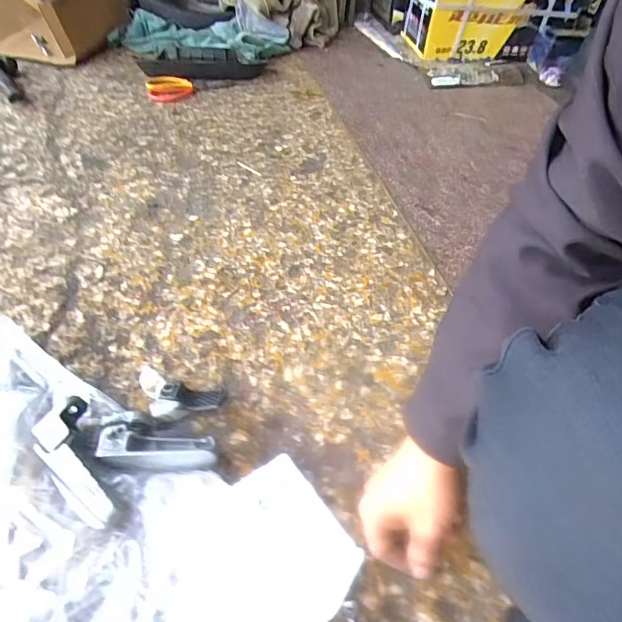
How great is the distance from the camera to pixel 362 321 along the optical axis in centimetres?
64.8

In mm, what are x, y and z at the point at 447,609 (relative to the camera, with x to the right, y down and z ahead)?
(120, 262, 420)

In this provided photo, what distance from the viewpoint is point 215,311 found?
0.65 m

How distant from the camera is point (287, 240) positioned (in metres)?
0.76

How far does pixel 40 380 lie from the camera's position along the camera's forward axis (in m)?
0.54

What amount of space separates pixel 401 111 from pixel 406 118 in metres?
0.04

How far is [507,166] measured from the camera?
3.131ft

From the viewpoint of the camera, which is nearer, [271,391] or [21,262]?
[271,391]

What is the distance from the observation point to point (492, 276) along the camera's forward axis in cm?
34.3

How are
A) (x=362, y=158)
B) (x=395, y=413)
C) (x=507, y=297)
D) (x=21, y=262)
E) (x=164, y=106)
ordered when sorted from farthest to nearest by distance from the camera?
(x=164, y=106) → (x=362, y=158) → (x=21, y=262) → (x=395, y=413) → (x=507, y=297)

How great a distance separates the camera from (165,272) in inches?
27.38

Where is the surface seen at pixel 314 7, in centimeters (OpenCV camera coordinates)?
(0.9, -82.8, 130.6)

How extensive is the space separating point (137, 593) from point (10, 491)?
15.2 centimetres

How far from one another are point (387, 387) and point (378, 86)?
3.019ft

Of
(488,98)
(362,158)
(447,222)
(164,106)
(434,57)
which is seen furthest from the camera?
(434,57)

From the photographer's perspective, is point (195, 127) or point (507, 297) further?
point (195, 127)

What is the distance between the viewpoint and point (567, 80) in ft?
4.08

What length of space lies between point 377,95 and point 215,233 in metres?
0.65

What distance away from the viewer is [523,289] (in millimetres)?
322

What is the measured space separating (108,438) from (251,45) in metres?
1.06

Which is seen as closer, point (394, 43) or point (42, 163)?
point (42, 163)

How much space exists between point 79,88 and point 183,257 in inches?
25.84

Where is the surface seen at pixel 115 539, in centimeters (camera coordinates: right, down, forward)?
(-18.0, 21.1, 44.1)
